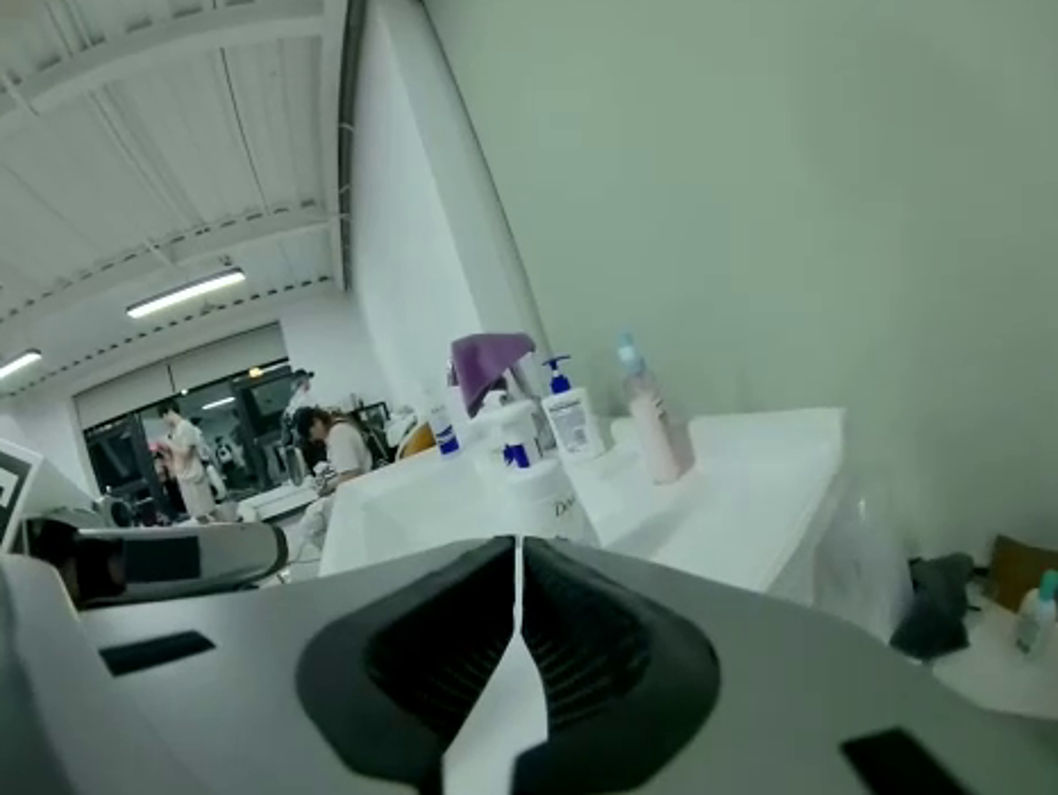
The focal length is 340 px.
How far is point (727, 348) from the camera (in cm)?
55.7
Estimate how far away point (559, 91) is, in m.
0.660
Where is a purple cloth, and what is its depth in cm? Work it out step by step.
Pixel: (482, 355)
Edge pixels: (460, 339), (501, 378)
Size in pixels = sqrt((501 - 460)**2 + (378 - 339)**2) = 57 px
Physical size ~ 10.8 cm
Distance = focal length * physical size / size in pixels = 340 * 10.8 / 57 = 64.4 cm
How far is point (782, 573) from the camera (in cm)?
18.5
